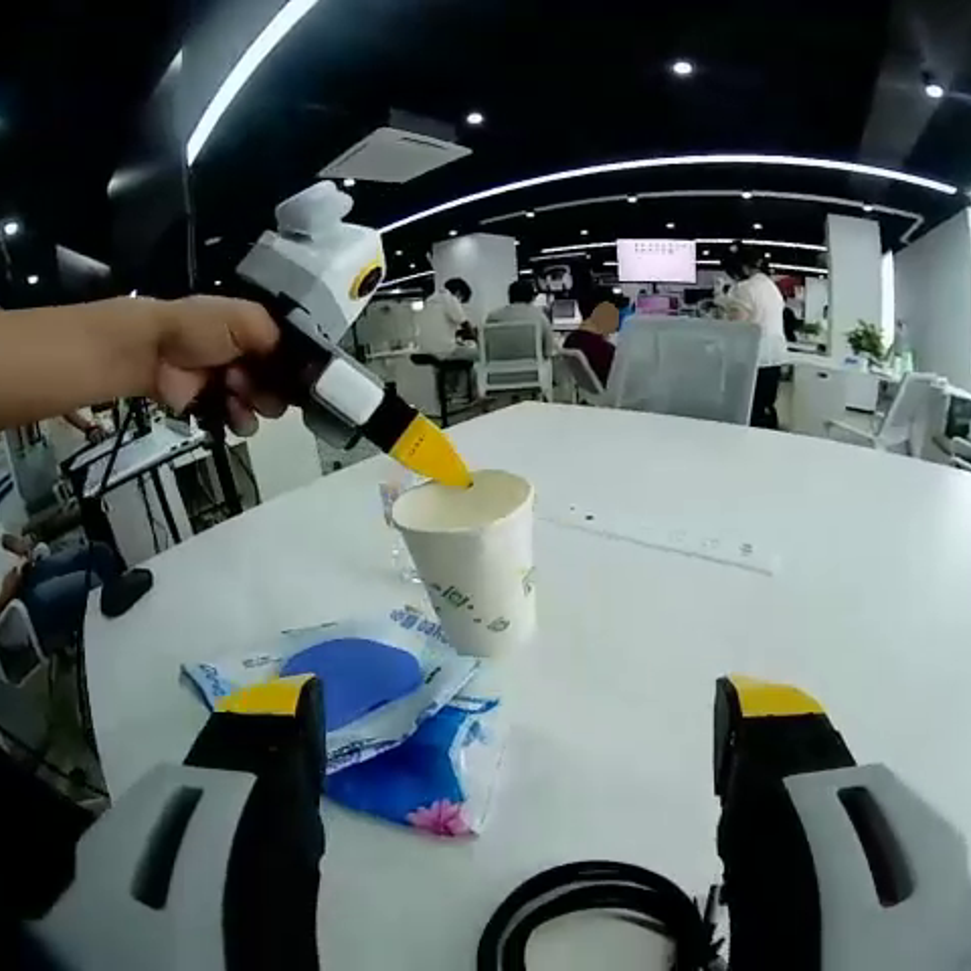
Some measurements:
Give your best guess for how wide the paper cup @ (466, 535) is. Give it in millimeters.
The width of the paper cup @ (466, 535) is 55 mm.
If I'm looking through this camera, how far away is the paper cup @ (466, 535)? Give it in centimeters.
Along the camera's viewing axis, the paper cup @ (466, 535) is 18.2 cm out.
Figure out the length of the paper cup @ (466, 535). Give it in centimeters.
The estimate for the length of the paper cup @ (466, 535) is 8.5 cm.
